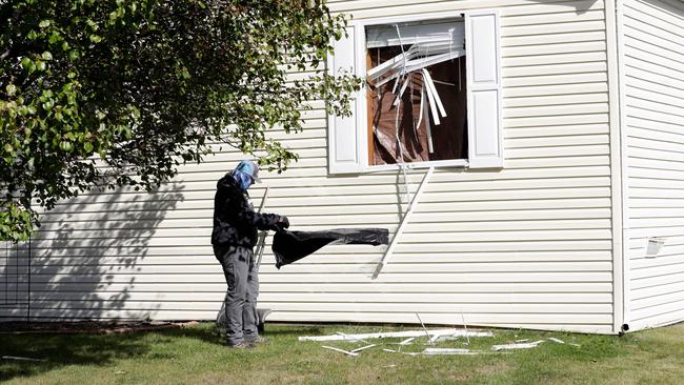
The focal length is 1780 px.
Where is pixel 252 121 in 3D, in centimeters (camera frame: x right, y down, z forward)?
(-77, -61, 1522)

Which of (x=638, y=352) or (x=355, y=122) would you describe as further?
(x=355, y=122)

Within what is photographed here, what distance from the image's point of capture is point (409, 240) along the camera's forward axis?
19.4 metres

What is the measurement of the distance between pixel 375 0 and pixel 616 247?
4.05 meters

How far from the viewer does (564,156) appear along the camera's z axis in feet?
60.3

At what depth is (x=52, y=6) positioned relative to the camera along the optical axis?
12.0 m

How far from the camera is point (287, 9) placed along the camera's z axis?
1476 centimetres

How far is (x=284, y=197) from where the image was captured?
20344 mm

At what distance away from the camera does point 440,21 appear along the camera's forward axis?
19562mm

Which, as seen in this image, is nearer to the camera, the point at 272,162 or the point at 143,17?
the point at 143,17

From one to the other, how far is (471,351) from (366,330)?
124 inches

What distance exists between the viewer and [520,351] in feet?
52.5

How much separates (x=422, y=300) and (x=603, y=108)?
292 cm

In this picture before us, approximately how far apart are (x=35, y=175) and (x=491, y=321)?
265 inches

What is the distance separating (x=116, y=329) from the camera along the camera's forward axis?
1998 centimetres

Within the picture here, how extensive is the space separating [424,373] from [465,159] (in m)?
5.24

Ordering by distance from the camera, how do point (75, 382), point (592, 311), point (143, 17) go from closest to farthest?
point (143, 17) → point (75, 382) → point (592, 311)

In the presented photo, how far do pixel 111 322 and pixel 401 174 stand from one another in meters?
4.34

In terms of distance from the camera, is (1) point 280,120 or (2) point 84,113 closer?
(2) point 84,113

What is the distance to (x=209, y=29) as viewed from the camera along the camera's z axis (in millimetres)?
14703

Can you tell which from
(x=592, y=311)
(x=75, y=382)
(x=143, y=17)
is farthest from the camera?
(x=592, y=311)

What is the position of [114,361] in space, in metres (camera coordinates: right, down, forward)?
(-2.07, 1.54, 16.19)

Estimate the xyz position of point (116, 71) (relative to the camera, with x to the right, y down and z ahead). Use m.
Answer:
(-1.73, -0.93, 13.63)
